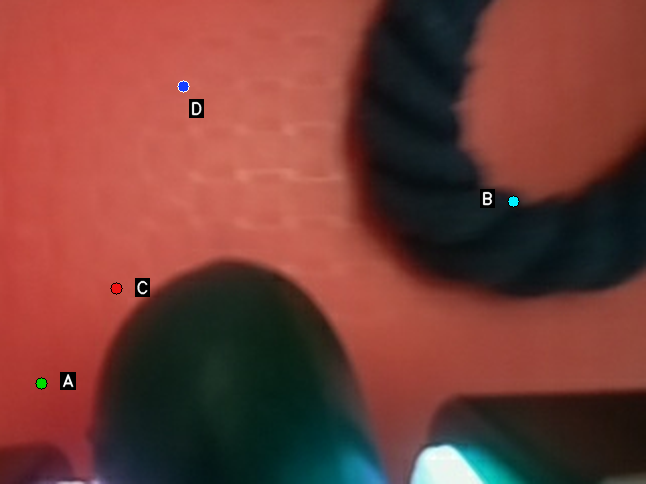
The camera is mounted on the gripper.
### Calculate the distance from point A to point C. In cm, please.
2.0 cm

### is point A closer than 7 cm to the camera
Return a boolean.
False

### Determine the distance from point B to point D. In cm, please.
5.8 cm

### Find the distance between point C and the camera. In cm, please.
10.9 cm

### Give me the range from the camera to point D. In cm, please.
11.2 cm

